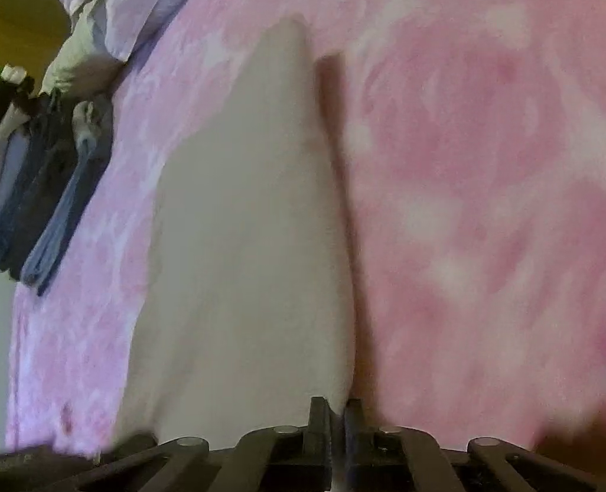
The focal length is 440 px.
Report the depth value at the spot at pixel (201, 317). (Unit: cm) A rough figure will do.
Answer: 22 cm
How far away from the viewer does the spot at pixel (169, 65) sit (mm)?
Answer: 544 mm
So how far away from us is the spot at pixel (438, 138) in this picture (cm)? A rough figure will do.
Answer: 18 cm
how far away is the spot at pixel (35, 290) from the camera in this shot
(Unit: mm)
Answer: 744 mm
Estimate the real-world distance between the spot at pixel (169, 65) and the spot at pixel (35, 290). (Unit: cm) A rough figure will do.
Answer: 51 cm
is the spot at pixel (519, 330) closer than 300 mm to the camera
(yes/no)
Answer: yes
